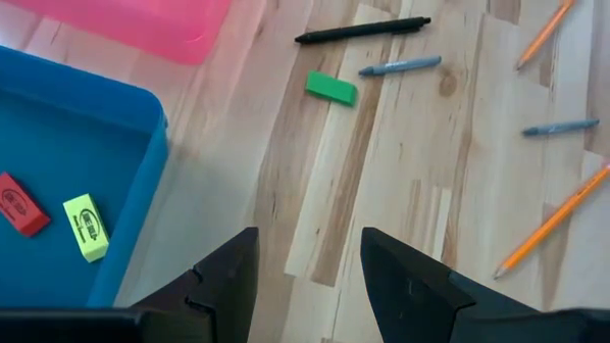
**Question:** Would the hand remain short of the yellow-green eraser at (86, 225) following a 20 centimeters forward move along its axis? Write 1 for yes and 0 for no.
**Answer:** 0

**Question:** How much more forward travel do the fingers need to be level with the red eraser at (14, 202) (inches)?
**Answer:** Approx. 5.1 inches

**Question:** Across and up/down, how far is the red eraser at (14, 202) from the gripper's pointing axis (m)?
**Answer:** Left: 0.214 meters; down: 0.040 meters

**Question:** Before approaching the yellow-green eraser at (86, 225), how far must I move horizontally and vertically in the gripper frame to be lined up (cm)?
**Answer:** Left: 16.3 centimeters; down: 5.8 centimeters

